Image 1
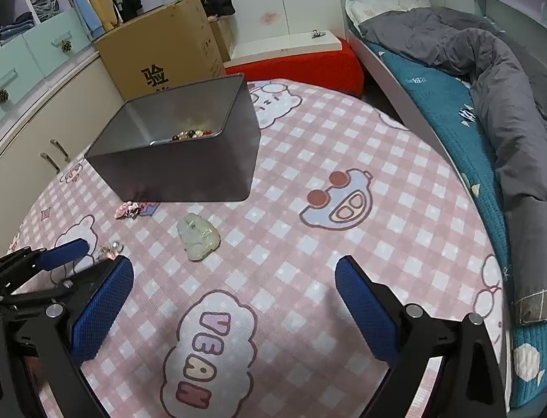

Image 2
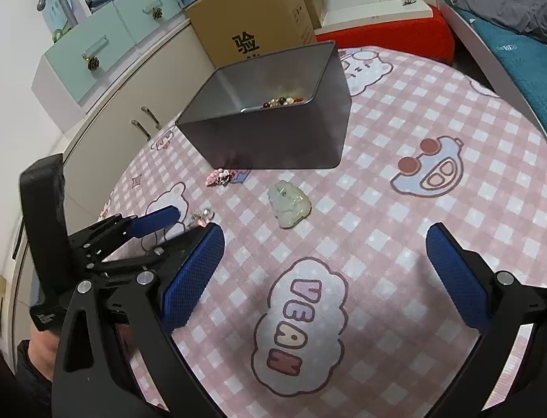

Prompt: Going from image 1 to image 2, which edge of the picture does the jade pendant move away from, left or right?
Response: left

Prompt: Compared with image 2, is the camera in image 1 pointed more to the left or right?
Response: right

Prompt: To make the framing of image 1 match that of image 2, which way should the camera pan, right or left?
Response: left

